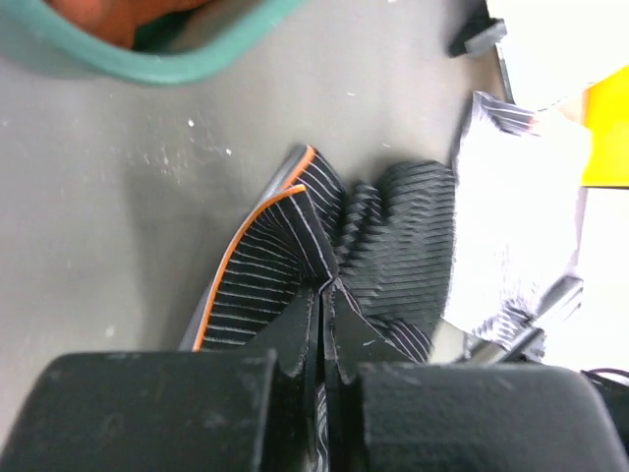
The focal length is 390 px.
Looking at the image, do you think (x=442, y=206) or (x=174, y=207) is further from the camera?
(x=442, y=206)

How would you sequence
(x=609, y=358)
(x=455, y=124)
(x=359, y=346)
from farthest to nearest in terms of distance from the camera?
1. (x=609, y=358)
2. (x=455, y=124)
3. (x=359, y=346)

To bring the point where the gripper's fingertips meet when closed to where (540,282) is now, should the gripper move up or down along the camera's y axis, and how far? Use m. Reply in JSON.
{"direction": "down", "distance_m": 0.033}

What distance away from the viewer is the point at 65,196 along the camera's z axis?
138 millimetres

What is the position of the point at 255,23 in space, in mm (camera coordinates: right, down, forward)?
(-14, -47, 84)

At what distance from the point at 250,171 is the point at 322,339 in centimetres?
11.7

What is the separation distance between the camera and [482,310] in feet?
1.260

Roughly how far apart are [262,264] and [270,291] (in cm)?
1.3

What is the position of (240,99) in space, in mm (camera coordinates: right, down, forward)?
(-37, -64, 178)

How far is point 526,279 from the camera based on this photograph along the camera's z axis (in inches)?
16.40

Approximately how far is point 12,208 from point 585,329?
0.863m

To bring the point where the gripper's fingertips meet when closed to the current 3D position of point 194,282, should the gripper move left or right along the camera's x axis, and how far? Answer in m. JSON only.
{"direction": "left", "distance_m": 0.059}

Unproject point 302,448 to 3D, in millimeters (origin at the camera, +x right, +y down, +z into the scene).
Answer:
(-3, 38, 68)

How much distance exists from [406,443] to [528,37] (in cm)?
33.2

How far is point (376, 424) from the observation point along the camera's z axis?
0.101 ft

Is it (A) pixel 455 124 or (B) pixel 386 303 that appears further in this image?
(A) pixel 455 124

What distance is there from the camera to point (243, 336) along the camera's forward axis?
178mm

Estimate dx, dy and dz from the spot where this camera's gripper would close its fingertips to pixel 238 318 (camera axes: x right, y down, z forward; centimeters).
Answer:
(-3.9, 1.9, 2.8)

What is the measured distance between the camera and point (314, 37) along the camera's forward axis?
0.201 meters

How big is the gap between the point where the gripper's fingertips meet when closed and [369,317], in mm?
107

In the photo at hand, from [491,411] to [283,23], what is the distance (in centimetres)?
19.9

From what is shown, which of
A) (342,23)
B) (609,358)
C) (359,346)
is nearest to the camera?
(359,346)

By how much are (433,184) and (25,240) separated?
0.734 ft

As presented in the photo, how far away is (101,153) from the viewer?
0.143 metres

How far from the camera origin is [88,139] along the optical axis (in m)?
0.139

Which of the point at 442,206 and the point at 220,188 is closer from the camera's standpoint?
the point at 220,188

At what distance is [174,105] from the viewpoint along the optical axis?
15.8 cm
